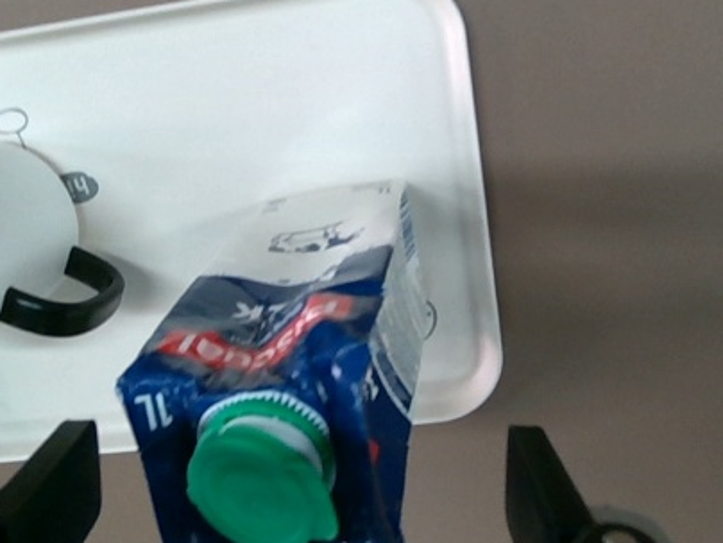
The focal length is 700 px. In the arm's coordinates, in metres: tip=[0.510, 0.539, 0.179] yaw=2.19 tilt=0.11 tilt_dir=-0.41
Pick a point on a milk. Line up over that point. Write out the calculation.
Milk: pixel (289, 420)
Spot straight below the gripper: (309, 443)
Gap right in the picture ≈ -0.002 m
Gap up in the picture ≈ 0.013 m
Picture right, in the arm's axes = (cos(yaw), sin(yaw)) = (cos(2.19), sin(2.19)) = (-0.580, 0.814)
Picture up, in the arm's axes = (-sin(yaw), cos(yaw)) = (-0.814, -0.580)
Move = gap right * picture right + gap up * picture up = -0.002 * (-0.580, 0.814) + 0.013 * (-0.814, -0.580) = (-0.009, -0.009) m
New position = tip + move = (0.510, 0.539) + (-0.009, -0.009) = (0.501, 0.530) m
Length of the move = sqrt((-0.009)^2 + (-0.009)^2) = 0.013 m
Lined up before the move (within 0.02 m)? 0.013 < 0.02, so yes
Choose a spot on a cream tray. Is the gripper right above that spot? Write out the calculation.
Cream tray: pixel (228, 90)
Spot straight below the gripper: (309, 443)
Gap right in the picture ≈ -0.065 m
Gap up in the picture ≈ 0.077 m
Picture right, in the arm's axes = (cos(yaw), sin(yaw)) = (cos(2.19), sin(2.19)) = (-0.580, 0.814)
Picture up, in the arm's axes = (-sin(yaw), cos(yaw)) = (-0.814, -0.580)
Move = gap right * picture right + gap up * picture up = -0.065 * (-0.580, 0.814) + 0.077 * (-0.814, -0.580) = (-0.025, -0.098) m
New position = tip + move = (0.510, 0.539) + (-0.025, -0.098) = (0.485, 0.441) m
Length of the move = sqrt((-0.025)^2 + (-0.098)^2) = 0.101 m
Lined up (within 0.02 m)? 0.101 >= 0.02, so no
